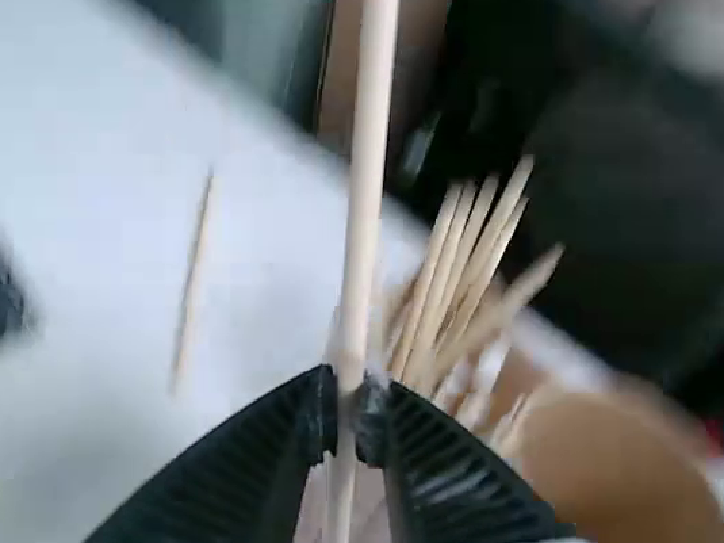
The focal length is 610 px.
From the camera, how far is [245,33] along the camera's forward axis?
1.155m

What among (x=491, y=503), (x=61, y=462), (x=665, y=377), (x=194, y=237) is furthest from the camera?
(x=665, y=377)

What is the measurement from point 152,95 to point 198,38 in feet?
1.998

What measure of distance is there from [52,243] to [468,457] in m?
0.378

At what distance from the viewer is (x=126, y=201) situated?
44.7 centimetres

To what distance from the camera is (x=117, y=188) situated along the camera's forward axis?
452mm

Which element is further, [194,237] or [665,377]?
[665,377]

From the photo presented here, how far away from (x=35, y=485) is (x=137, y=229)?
0.608ft

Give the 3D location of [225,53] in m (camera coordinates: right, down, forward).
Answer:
(-0.252, -0.402, 1.144)

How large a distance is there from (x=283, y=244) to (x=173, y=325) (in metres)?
0.108

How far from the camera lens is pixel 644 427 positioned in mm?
209

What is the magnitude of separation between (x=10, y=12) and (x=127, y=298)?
33.2 centimetres

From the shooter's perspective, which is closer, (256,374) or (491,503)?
(491,503)

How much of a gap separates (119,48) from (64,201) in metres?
0.197

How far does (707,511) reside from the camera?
194 mm

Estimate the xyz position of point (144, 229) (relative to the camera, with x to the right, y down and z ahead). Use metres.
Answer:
(-0.153, -0.029, 0.435)

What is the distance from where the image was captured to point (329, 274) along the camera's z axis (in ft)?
1.492

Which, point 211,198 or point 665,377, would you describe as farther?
point 665,377

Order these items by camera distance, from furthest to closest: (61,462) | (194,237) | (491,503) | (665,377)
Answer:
(665,377) > (194,237) > (61,462) > (491,503)

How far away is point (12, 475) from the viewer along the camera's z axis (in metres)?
0.308

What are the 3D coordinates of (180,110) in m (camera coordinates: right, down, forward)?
(-0.154, -0.137, 0.526)

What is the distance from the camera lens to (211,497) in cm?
9.5

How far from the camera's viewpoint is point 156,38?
0.598 meters
